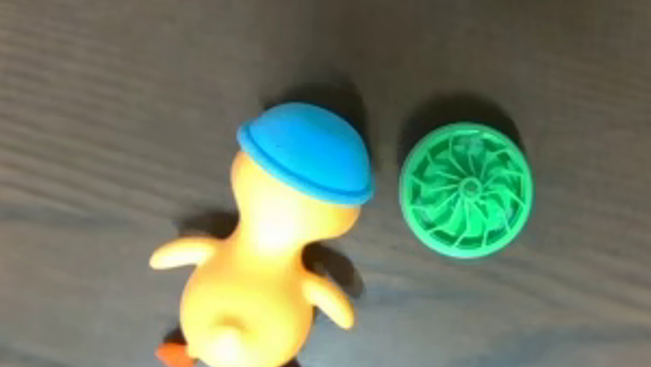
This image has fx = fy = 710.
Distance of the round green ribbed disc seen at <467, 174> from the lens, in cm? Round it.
27 cm

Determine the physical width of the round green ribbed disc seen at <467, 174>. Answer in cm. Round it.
5 cm

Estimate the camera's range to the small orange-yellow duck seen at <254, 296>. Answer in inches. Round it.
10 in

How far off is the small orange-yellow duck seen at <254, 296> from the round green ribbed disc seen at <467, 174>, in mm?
91 mm

